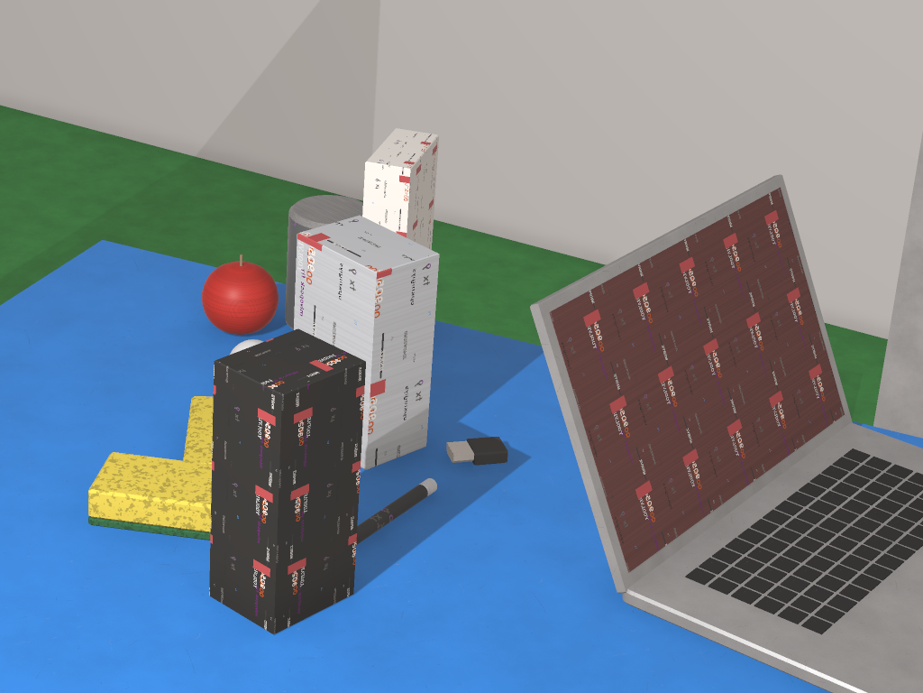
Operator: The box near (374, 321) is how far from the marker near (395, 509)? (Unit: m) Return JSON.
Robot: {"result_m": 0.14}
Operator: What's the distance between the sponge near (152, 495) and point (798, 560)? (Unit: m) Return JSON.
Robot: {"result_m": 0.48}
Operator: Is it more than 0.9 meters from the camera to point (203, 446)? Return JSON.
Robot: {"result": true}
